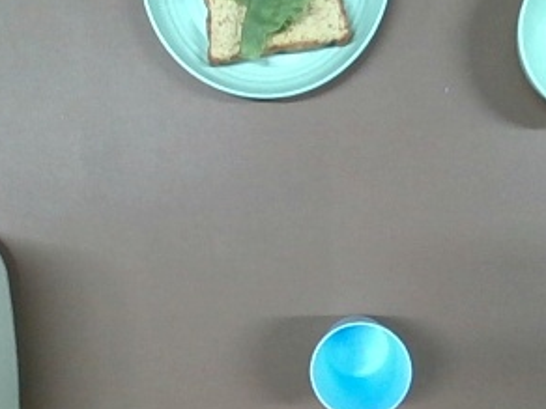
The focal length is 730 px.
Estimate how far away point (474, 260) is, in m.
0.62
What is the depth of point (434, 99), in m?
0.60
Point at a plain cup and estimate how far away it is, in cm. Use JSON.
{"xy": [359, 370], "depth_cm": 62.0}
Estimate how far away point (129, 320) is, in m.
0.64
